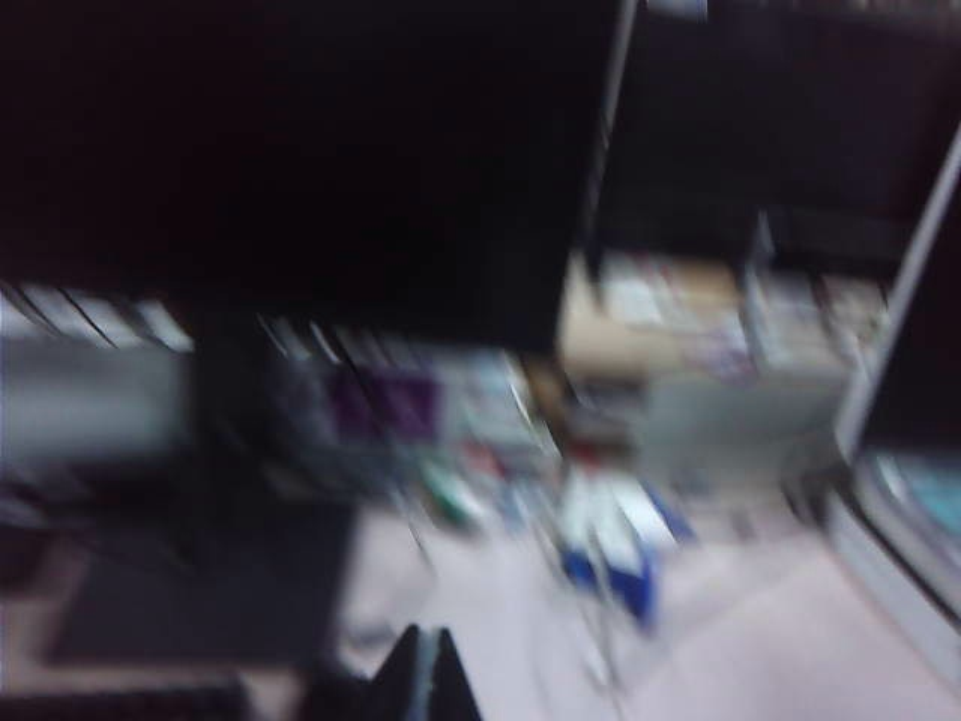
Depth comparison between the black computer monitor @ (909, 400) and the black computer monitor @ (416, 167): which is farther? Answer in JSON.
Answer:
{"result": "black computer monitor @ (909, 400)"}
